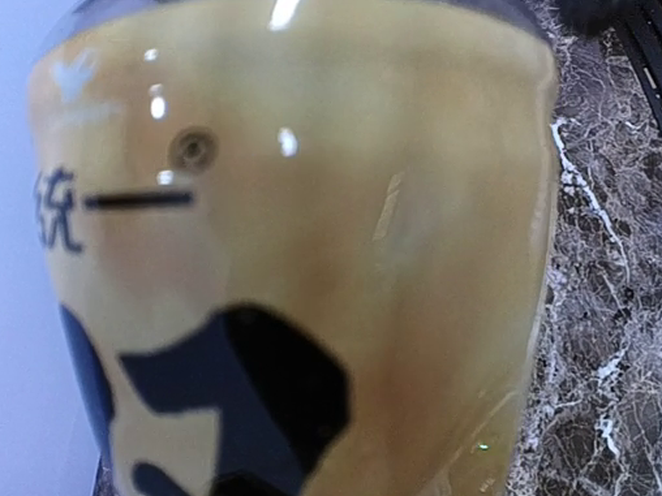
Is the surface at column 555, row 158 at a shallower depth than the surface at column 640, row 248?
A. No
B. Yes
A.
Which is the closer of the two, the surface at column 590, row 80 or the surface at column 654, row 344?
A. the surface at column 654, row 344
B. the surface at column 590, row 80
A.
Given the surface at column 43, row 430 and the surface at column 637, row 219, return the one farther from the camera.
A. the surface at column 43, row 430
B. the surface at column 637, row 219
A.
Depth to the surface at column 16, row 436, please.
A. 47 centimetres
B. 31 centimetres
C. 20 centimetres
A.
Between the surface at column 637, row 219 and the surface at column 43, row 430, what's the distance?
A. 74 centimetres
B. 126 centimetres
A.
